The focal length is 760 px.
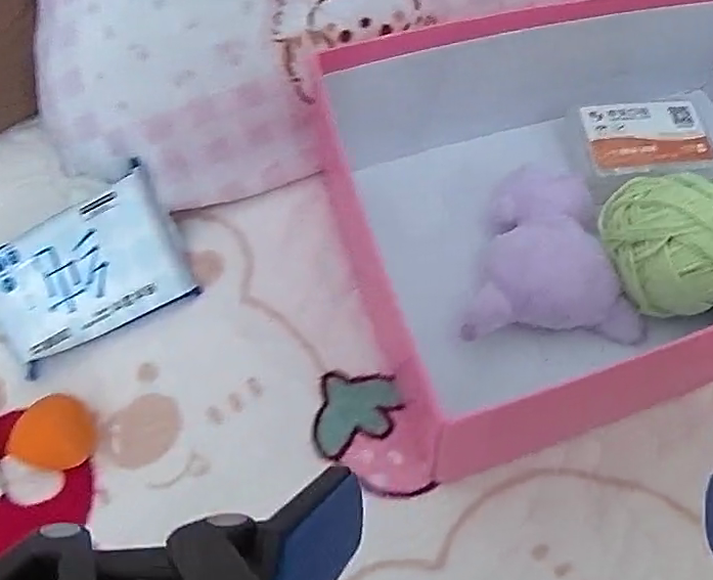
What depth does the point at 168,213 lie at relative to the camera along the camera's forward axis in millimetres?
434

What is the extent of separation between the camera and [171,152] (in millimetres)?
421

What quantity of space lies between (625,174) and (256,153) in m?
0.216

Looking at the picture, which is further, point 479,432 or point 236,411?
point 236,411

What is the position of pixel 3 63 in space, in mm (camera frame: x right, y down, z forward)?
(-231, -140, 436)

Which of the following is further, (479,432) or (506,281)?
(506,281)

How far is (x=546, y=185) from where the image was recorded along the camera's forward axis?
41.6 cm

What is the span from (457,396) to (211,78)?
218mm

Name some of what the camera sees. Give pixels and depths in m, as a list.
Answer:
- orange-and-white card case [643,139]: 0.431 m
- green yarn ball [684,257]: 0.355 m
- blue tissue pack [76,277]: 0.410 m
- orange ball [55,433]: 0.374 m
- pink box [673,358]: 0.309 m
- purple plush toy [551,277]: 0.387 m

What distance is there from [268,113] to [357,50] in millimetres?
75

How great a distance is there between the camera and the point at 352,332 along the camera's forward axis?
41.8 centimetres

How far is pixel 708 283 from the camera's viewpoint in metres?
0.358

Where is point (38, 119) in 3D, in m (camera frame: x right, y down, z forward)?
(-0.224, -0.115, 0.487)

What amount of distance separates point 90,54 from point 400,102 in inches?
7.05

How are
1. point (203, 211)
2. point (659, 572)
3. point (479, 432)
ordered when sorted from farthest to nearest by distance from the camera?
point (203, 211), point (659, 572), point (479, 432)

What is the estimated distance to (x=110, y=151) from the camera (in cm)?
41.7

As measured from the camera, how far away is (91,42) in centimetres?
39.3

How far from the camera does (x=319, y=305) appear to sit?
1.397 ft
